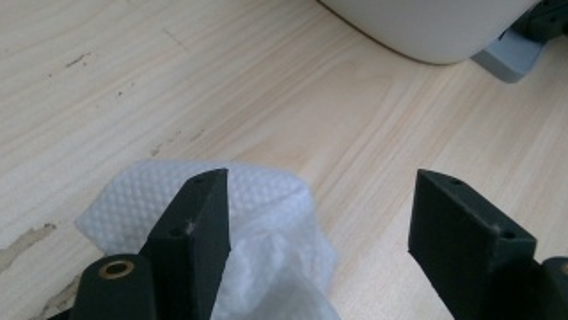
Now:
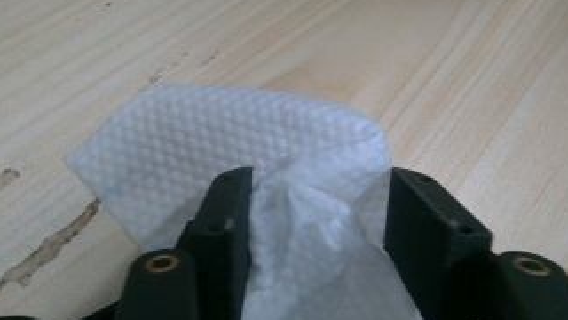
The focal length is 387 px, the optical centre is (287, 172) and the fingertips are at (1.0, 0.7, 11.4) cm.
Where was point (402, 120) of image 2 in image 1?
[341, 181]
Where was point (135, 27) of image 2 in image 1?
[141, 111]
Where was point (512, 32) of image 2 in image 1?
[428, 110]
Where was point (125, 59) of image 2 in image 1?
[132, 137]
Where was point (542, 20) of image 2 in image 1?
[451, 100]
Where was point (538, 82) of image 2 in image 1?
[446, 149]
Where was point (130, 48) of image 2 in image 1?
[136, 128]
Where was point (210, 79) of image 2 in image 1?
[197, 151]
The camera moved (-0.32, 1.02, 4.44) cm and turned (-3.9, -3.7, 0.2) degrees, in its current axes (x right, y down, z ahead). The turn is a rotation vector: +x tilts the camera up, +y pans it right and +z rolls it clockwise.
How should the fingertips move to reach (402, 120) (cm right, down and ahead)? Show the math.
Match in image 1: (341, 181)
Lens distortion: small
Without the rotation = (341, 181) rotated by (3.9, 3.7, -0.2) degrees = (367, 154)
Parallax in x = 367 - 402 = -35 px
Pixels from centre = 367 - 287 = 80 px
Depth = (focal length × move right - pixels from centre × move ahead) / parallax = (387 × (-0.32) - 80 × 4.44) / (-35) = (-123.84 - 355.2) / (-35) = -479.04 / (-35) = 13.7 cm
Right of the camera = (x - centre x) × depth / focal length = (402 - 287) × 13.7 / 387 = 4.1 cm
Down from the camera = (y - centre y) × depth / focal length = (120 - 172) × 13.7 / 387 = -1.8 cm
From the fingertips = (right, down, depth) - fingertips = (4.1, -1.8, 13.7) - (1.0, 0.7, 11.4) = (3.1, -2.5, 2.3) cm
Between the fingers? no
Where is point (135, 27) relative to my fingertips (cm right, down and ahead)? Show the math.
Match in image 1: (141, 111)
Lens distortion: small
Without the rotation = (141, 111) rotated by (3.9, 3.7, -0.2) degrees = (167, 86)
Parallax in y = 86 - 27 = 59 px
Pixels from centre = 86 - 172 = -86 px
Depth = (focal length × move down - pixels from centre × move ahead) / parallax = (387 × 1.02 - (-86) × 4.44) / 59 = (394.74 - (-381.84)) / 59 = 776.58 / 59 = 13.2 cm
Right of the camera = (x - centre x) × depth / focal length = (135 - 287) × 13.2 / 387 = -5.2 cm
Down from the camera = (y - centre y) × depth / focal length = (27 - 172) × 13.2 / 387 = -4.9 cm
From the fingertips = (right, down, depth) - fingertips = (-5.2, -4.9, 13.2) - (1.0, 0.7, 11.4) = (-6.2, -5.6, 1.8) cm
Between the fingers? no
